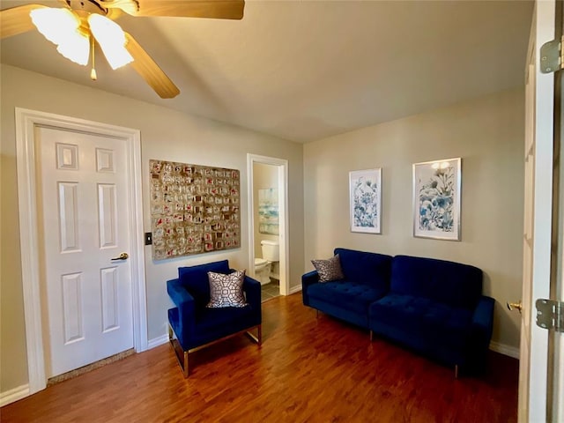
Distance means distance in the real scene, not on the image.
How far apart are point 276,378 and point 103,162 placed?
2411mm

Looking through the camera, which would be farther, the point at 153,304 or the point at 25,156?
the point at 153,304

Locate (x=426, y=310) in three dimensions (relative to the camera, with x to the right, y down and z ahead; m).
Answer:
(1.32, 0.91, 2.16)

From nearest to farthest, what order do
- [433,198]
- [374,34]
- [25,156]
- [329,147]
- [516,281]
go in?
[374,34], [25,156], [516,281], [433,198], [329,147]

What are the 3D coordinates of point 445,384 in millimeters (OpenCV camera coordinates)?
(1276, 1351, 1845)

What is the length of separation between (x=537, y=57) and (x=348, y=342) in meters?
2.50

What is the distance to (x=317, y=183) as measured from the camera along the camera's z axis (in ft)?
12.6

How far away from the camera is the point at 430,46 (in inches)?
61.6

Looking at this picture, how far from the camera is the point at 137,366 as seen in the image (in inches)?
83.4

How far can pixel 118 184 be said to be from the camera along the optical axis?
2229 millimetres

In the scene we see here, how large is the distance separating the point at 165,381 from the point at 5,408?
40.5 inches

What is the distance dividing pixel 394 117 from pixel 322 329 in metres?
2.63

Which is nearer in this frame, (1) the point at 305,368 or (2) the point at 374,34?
(2) the point at 374,34

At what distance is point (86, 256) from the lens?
6.81ft

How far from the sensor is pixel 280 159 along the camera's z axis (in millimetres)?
3621

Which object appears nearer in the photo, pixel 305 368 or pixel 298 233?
pixel 305 368

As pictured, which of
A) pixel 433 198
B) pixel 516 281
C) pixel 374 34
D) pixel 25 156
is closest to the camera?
pixel 374 34

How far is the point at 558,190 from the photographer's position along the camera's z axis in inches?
32.7

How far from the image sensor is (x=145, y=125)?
2355 millimetres

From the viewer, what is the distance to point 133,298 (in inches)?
90.7

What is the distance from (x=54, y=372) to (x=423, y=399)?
2897 mm

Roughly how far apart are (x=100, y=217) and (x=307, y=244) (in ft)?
9.32

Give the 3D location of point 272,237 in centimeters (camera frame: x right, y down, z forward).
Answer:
(-17, 49, 441)
